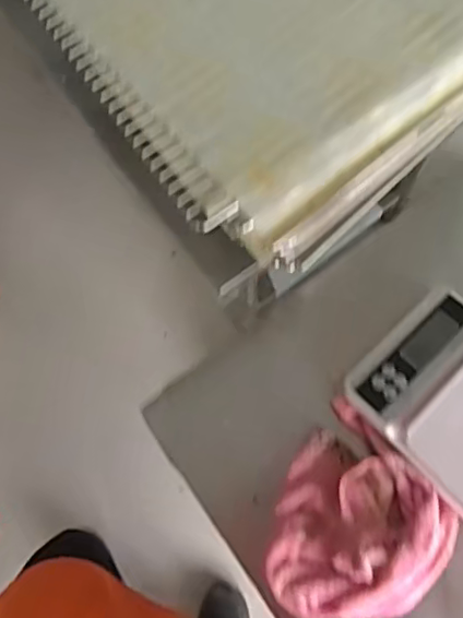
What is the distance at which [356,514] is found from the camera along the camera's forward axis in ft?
1.967

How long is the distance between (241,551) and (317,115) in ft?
1.288

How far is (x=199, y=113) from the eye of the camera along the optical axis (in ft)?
1.776

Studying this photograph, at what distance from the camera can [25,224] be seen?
55.16 inches

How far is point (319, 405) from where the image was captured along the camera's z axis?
0.640 metres

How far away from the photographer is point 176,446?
2.074 feet

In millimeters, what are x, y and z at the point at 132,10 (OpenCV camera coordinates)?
(-91, -274, 565)

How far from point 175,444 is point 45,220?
899 mm

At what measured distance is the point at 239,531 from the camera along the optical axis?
611mm

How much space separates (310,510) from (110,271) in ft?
2.876

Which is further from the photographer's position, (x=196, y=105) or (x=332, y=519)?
(x=332, y=519)

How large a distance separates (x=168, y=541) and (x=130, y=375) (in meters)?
0.324

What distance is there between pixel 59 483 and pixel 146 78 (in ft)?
3.240

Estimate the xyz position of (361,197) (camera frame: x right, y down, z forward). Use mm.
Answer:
(124, -106, 594)

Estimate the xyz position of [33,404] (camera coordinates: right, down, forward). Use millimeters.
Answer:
(-403, 189, 1375)

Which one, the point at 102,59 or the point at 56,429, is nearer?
the point at 102,59

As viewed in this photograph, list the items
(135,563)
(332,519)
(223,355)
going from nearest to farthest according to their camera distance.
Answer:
(332,519)
(223,355)
(135,563)

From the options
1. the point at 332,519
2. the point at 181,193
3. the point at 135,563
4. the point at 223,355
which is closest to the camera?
the point at 181,193

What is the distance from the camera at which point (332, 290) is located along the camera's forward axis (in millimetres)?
690

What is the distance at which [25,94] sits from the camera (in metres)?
1.374

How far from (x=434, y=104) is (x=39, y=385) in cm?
106.4

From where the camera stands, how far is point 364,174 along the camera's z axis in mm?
568

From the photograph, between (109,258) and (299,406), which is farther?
(109,258)
